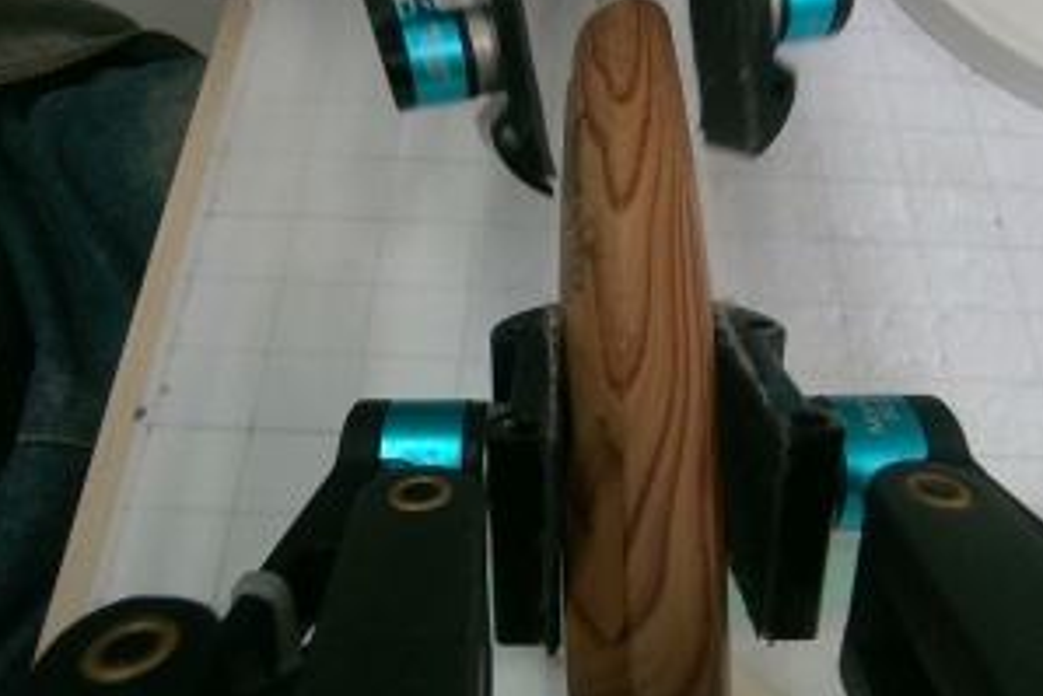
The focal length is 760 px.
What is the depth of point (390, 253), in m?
0.196
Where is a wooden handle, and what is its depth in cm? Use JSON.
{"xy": [649, 596], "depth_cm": 7.8}
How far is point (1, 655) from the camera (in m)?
0.234
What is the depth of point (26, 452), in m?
0.244
